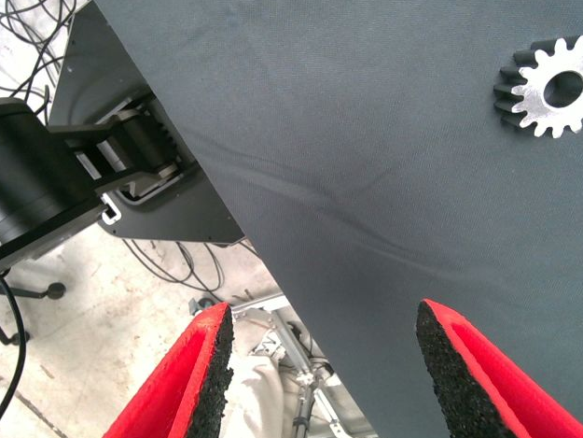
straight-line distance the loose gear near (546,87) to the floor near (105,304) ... 5.7 feet
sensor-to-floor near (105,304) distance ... 5.2 feet
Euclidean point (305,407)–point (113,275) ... 3.1 feet
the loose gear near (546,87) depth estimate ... 0.5 feet
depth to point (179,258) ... 4.6 feet
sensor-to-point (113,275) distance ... 4.9 feet
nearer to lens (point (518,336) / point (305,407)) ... point (518,336)
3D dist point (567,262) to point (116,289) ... 5.3 feet
